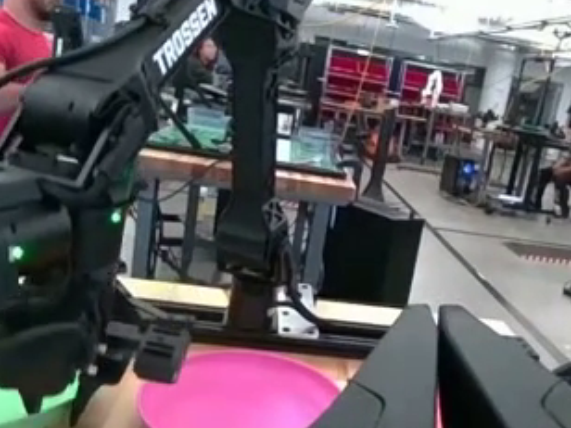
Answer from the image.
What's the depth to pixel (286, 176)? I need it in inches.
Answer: 76.1 in
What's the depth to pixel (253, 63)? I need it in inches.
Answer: 24.1 in
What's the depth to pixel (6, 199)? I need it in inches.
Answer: 14.6 in
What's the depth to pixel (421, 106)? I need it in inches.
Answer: 195.3 in
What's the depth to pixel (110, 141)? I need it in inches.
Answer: 16.0 in
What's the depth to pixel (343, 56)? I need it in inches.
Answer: 194.2 in
